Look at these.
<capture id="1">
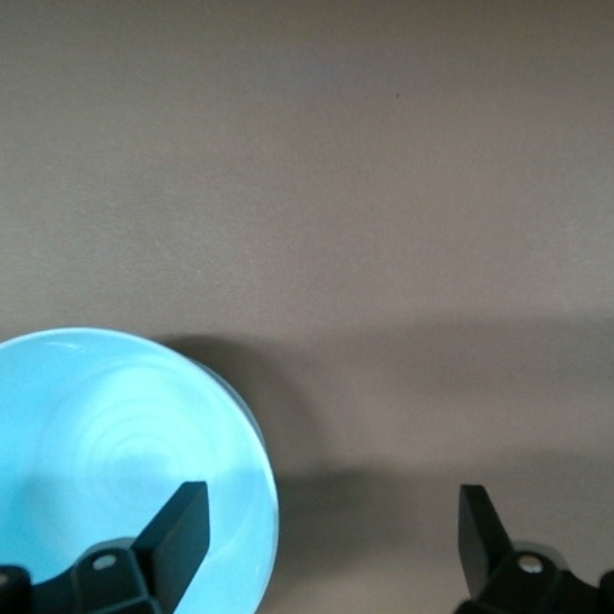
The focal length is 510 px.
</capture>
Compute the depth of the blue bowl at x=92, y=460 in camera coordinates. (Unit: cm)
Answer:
19.0 centimetres.
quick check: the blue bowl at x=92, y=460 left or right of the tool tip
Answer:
Left.
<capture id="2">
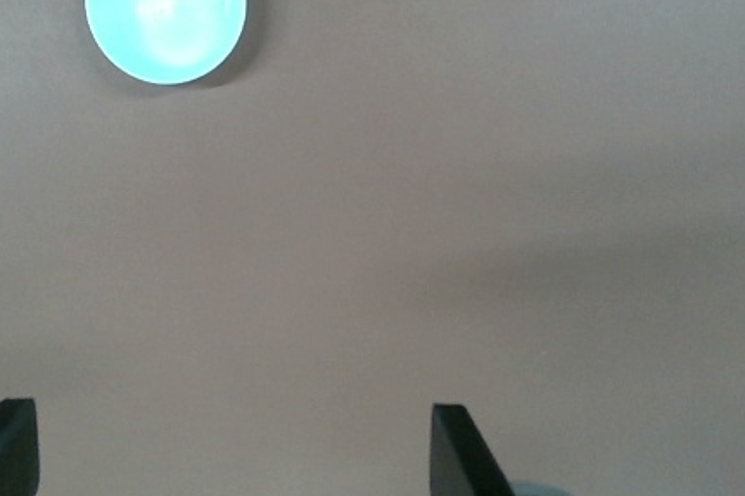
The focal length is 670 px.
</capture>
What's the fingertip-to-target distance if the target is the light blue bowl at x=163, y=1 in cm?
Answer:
42.4 centimetres.
